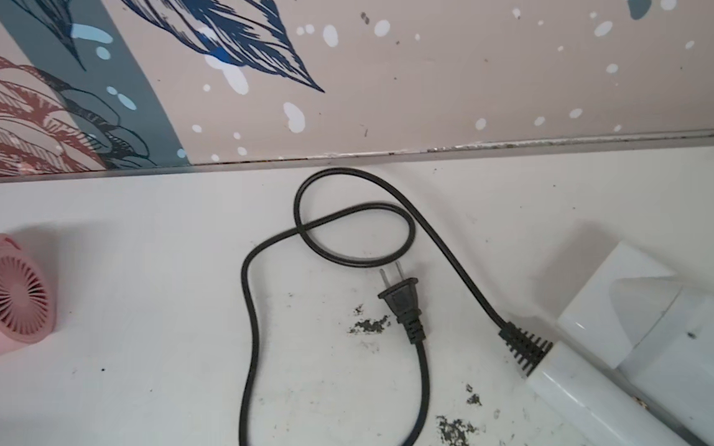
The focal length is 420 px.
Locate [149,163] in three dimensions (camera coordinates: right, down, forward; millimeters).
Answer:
(-204, -53, 420)

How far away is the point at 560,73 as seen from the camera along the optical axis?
341 mm

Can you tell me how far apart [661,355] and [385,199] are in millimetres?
207

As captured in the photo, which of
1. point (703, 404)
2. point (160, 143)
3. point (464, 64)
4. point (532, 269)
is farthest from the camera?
point (160, 143)

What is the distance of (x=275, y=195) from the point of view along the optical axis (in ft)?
1.184

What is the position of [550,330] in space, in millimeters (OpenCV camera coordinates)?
(130, 68, 276)

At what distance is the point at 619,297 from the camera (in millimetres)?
236

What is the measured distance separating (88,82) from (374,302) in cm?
29.3

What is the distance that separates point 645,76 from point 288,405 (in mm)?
356

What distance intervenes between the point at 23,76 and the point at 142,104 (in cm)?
9.1

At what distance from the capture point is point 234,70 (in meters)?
0.350

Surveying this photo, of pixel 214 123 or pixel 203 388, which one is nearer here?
pixel 203 388

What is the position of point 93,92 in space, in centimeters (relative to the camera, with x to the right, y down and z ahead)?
(-22.3, -10.2, 36.7)

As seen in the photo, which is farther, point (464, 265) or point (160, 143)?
point (160, 143)

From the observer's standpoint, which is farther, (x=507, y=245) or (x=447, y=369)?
(x=507, y=245)

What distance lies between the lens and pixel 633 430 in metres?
0.213

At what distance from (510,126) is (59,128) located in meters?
0.410

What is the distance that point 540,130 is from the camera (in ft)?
1.252

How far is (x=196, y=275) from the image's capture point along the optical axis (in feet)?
1.068

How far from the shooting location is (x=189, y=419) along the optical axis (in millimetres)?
265

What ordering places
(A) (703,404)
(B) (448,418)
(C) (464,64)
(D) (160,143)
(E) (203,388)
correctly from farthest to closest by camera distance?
1. (D) (160,143)
2. (C) (464,64)
3. (E) (203,388)
4. (B) (448,418)
5. (A) (703,404)

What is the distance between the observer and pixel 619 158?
1.139 ft

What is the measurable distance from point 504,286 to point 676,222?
0.138 meters
